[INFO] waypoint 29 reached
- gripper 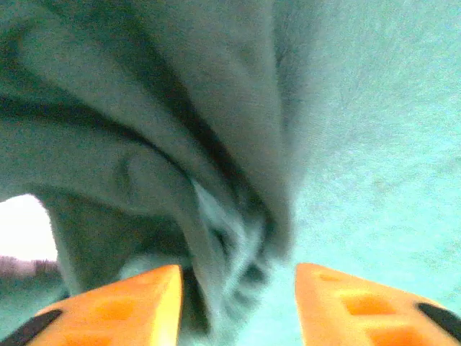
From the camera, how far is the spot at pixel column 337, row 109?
11.6 cm
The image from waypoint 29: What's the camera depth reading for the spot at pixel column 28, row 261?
10.1 cm
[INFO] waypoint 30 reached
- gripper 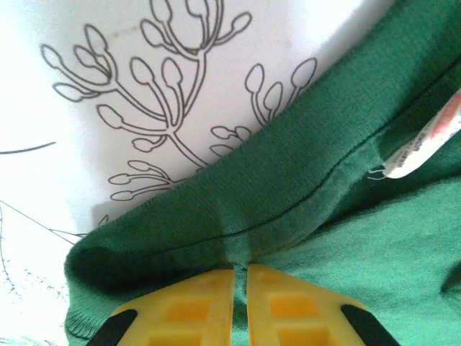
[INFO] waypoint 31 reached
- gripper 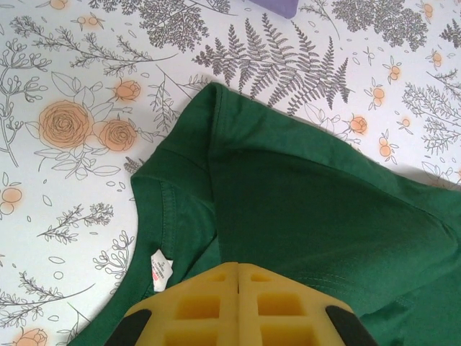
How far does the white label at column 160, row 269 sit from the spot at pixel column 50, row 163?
11.9 cm
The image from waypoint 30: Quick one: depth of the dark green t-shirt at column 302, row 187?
6.8 cm
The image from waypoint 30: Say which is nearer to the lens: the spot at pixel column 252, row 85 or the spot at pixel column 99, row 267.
The spot at pixel column 252, row 85
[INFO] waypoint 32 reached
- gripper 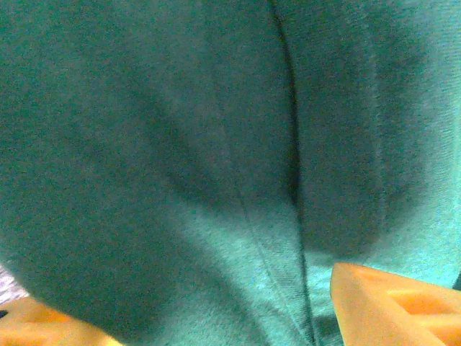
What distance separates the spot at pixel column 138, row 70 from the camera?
7.3 cm
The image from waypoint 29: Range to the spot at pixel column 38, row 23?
7.4 cm
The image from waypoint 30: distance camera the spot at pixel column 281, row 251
8.1 cm
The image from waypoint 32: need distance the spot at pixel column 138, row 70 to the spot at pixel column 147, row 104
0.9 cm
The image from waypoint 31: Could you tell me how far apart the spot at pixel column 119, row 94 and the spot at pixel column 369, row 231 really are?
22.9 cm
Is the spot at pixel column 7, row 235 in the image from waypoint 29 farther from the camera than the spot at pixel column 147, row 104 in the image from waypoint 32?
Yes
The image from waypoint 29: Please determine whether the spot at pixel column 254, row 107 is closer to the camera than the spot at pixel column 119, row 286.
No
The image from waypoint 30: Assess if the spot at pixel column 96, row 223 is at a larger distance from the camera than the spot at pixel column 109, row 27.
Yes
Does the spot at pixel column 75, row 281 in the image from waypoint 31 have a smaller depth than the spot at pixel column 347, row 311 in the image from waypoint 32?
No
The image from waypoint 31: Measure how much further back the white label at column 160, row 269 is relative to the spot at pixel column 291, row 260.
3.4 cm
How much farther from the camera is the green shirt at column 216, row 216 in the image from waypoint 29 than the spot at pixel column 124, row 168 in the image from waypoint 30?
5.2 cm
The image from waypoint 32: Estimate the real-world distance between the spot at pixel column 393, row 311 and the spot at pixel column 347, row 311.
2.3 cm
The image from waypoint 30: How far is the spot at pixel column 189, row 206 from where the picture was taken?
6.7 cm
